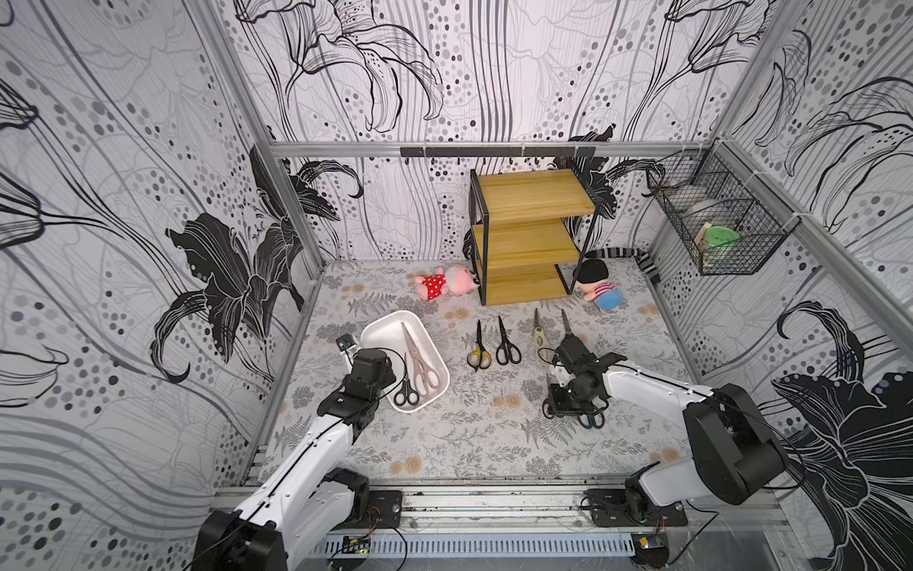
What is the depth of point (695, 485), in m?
0.520
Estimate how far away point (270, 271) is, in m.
0.987
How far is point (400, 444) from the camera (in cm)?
84.8
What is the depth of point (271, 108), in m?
0.869
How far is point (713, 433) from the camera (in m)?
0.444
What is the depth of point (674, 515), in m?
0.739
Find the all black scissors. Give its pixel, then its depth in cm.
(507, 351), 100.3 cm
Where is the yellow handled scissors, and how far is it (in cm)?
(480, 359), 98.0 cm
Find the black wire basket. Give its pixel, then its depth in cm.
(733, 219), 90.1 cm
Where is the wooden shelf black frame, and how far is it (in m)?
(530, 231), 1.093 m
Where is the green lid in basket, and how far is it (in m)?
(715, 236), 0.812 m
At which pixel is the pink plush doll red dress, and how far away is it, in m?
(456, 279), 1.096 m
